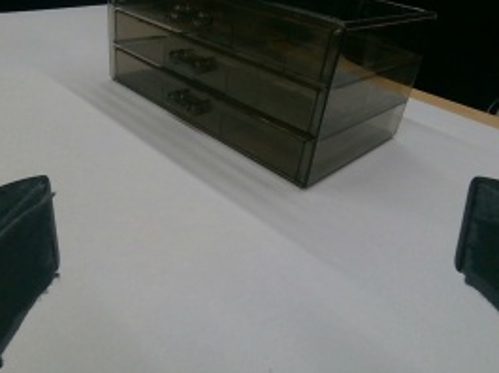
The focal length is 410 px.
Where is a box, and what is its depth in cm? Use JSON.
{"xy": [273, 59], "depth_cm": 25.2}
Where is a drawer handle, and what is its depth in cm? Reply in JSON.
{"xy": [196, 106], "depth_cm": 31.5}
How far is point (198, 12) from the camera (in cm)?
28.5
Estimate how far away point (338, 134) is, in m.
0.267
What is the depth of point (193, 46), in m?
0.301
